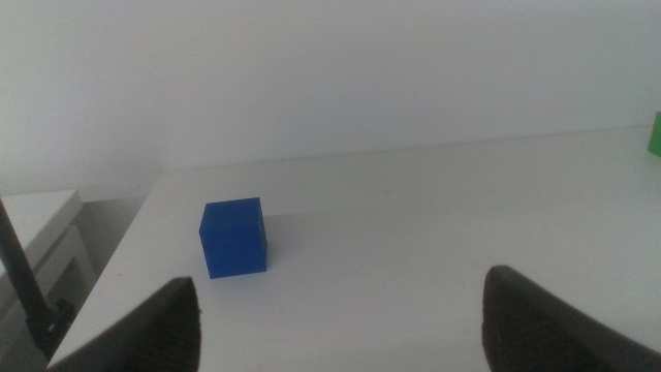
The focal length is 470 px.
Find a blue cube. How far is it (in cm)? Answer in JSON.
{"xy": [233, 239], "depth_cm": 40.3}
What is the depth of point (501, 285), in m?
0.104
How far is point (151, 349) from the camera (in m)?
0.091
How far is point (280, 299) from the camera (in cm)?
38.8
